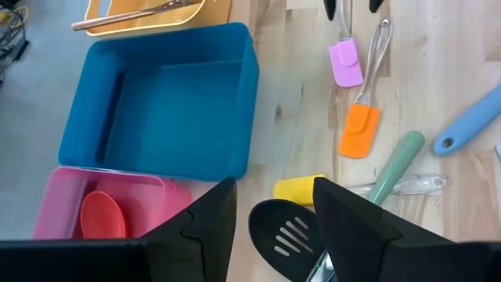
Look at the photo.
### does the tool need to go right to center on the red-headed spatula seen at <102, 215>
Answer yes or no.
No

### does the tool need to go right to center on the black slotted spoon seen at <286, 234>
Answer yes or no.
Yes

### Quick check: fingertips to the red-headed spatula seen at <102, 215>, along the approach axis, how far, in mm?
Measured along the approach axis, the fingertips are short of the red-headed spatula seen at <102, 215> by 194 millimeters.

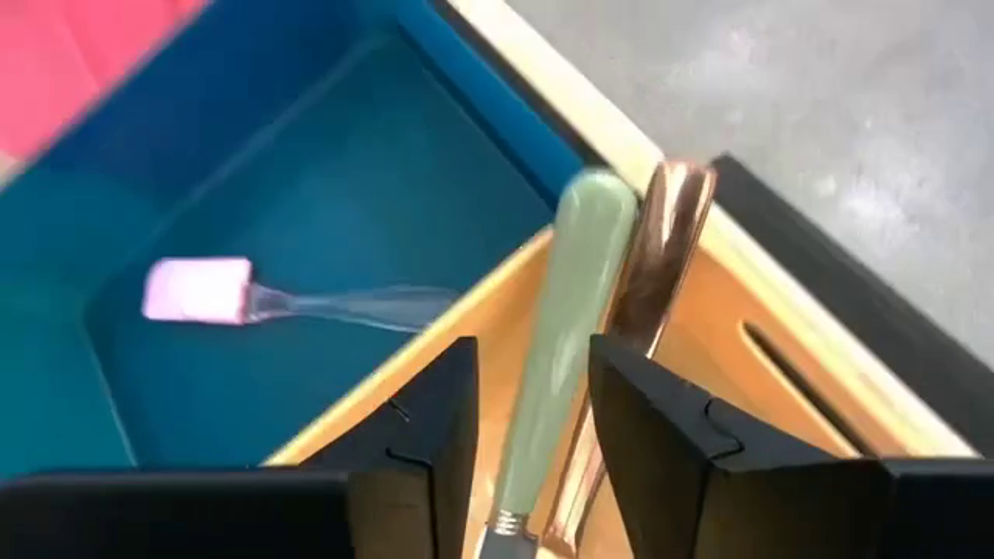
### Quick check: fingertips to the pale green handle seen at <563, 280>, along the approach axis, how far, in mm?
Measured along the approach axis, the fingertips are short of the pale green handle seen at <563, 280> by 22 millimeters.

